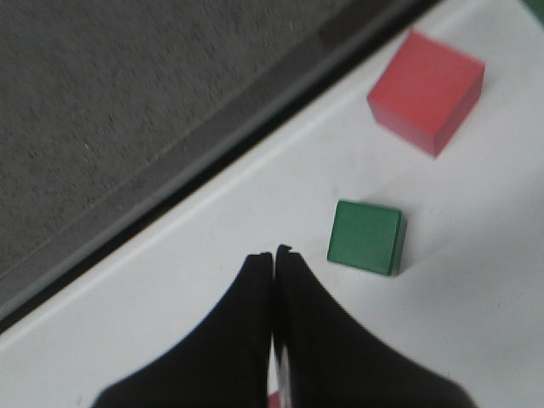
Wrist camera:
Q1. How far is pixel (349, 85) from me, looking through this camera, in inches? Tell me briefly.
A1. From the viewpoint of this photo, pixel (349, 85) is 15.2 in away.

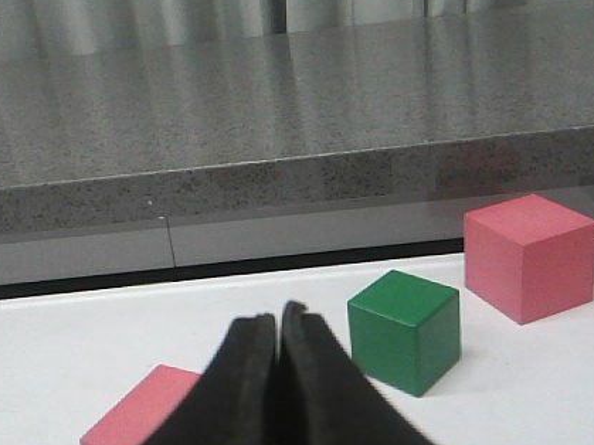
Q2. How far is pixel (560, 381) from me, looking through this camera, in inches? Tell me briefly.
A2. From the viewpoint of this photo, pixel (560, 381) is 16.3 in away.

